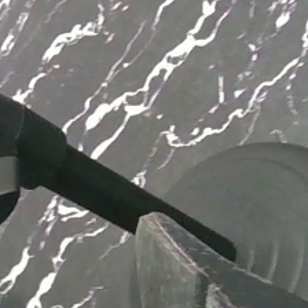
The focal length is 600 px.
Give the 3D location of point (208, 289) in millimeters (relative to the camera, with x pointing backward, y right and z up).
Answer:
(-94, 8, -21)

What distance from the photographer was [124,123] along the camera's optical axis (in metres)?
0.363

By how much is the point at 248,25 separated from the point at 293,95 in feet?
0.192

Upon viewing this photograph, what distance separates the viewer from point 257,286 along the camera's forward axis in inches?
3.92

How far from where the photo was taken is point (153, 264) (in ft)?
0.431

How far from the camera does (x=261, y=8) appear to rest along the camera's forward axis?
32.7cm

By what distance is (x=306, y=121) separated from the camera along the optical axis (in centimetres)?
27.7

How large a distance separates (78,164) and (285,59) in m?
0.152

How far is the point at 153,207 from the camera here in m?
0.206

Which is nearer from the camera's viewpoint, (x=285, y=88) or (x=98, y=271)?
(x=285, y=88)

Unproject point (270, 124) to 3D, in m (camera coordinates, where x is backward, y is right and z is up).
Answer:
(-0.290, 0.052, 0.014)

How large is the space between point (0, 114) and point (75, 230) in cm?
19.8

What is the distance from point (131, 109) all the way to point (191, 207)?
97mm

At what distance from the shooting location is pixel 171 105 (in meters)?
0.342

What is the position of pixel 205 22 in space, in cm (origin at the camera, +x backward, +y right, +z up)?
(-35.3, 2.8, 7.5)

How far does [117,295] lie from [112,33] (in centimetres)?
19.1

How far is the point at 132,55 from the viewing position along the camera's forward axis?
387 millimetres

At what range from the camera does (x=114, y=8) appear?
0.429 meters

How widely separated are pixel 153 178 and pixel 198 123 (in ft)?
0.124
